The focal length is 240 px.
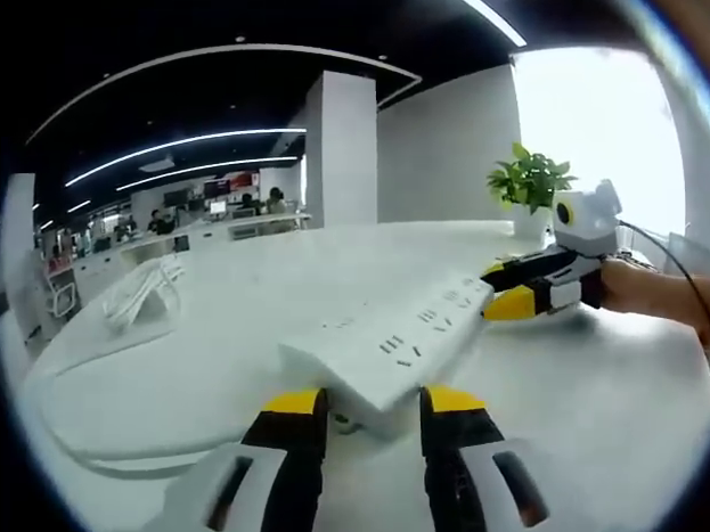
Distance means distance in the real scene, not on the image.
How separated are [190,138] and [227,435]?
5.063 m

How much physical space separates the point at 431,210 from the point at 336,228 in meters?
2.151

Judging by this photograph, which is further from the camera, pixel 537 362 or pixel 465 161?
pixel 465 161

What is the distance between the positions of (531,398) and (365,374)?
107 millimetres

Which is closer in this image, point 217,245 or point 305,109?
point 217,245

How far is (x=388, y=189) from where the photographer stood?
10.844 ft

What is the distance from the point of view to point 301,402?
0.087m

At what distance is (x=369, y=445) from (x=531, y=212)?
836 millimetres

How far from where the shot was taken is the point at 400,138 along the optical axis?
2899mm

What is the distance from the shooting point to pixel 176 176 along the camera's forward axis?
3899 mm

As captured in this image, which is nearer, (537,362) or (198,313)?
(537,362)

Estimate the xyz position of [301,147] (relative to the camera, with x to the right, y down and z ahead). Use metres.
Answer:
(-1.154, -2.516, 4.601)

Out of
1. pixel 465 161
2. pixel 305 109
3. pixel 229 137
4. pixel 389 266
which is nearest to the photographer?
pixel 389 266

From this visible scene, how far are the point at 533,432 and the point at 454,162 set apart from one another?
8.995 feet

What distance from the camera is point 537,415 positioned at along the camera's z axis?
88 millimetres

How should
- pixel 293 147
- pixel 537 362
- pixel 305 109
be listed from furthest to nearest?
pixel 293 147
pixel 305 109
pixel 537 362

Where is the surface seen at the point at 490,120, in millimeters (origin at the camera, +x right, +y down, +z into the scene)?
(1328, -1494, 1815)

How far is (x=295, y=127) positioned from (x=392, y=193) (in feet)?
7.114

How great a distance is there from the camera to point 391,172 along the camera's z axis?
10.439ft

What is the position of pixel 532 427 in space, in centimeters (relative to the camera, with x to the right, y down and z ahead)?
(9.6, 8.7, 8.1)

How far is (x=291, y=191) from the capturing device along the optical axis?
4887 mm

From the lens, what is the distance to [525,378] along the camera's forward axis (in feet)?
0.391

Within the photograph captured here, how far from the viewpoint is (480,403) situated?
7.4 centimetres
